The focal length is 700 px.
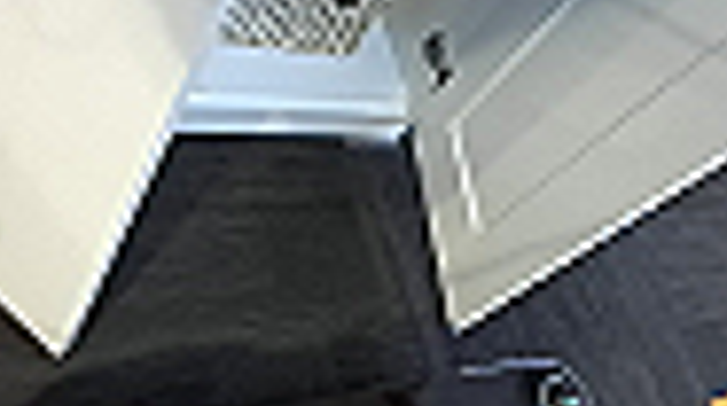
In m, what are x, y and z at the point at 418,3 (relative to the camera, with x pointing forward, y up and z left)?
(1.141, 0.320, -0.091)

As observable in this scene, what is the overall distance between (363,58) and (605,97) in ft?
1.612

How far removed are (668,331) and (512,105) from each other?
692mm

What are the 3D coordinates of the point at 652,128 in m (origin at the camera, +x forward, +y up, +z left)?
(0.752, 0.084, -0.323)

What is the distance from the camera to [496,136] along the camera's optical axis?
3.214 ft

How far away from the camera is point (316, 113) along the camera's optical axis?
1.110m

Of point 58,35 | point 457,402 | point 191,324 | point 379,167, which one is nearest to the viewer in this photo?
point 58,35

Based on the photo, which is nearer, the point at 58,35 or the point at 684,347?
the point at 58,35

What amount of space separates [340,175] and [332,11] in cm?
25.3

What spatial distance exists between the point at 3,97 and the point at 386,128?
0.744 m

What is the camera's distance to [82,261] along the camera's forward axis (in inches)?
23.62

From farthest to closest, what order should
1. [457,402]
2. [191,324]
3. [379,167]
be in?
[379,167], [191,324], [457,402]

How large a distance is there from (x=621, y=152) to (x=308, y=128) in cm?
52.5

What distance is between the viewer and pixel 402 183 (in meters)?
1.201

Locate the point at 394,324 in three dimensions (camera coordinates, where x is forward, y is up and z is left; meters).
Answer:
(1.051, -0.183, -0.049)

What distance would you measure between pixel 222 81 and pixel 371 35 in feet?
0.992

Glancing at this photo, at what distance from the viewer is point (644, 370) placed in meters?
1.257

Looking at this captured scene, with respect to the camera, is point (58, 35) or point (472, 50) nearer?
point (58, 35)

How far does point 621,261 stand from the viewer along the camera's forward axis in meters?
1.382

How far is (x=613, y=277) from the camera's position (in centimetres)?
134.6

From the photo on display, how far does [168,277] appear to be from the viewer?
36.47 inches

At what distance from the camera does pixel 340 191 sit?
3.704 feet

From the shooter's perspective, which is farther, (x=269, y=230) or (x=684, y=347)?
(x=684, y=347)
